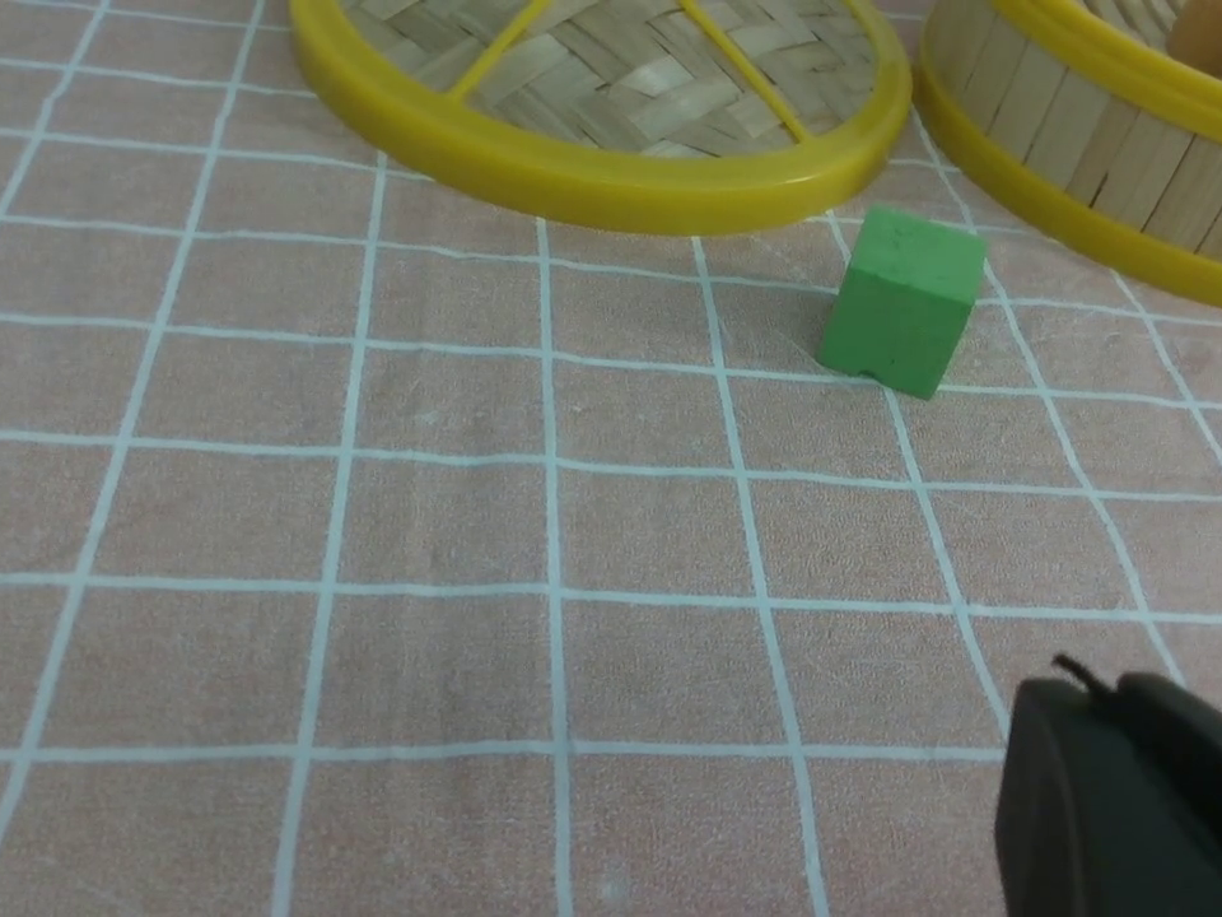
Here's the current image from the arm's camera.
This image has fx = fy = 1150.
The breadth of the green cube is about 3.4 centimetres.
The z-distance from the camera to the lid is 33.8 centimetres.
Of the green cube and the basket, the one sitting further away is the basket.
